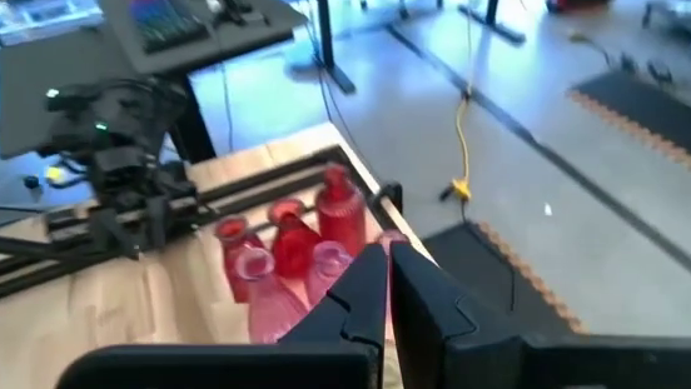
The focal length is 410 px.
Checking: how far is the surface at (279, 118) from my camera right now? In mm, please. The surface at (279, 118) sits about 2425 millimetres away.
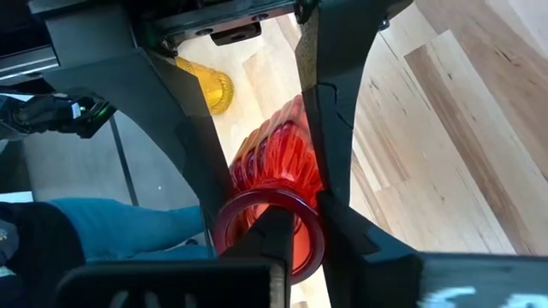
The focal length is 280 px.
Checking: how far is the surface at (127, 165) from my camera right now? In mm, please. The surface at (127, 165) sits about 2020 millimetres away.
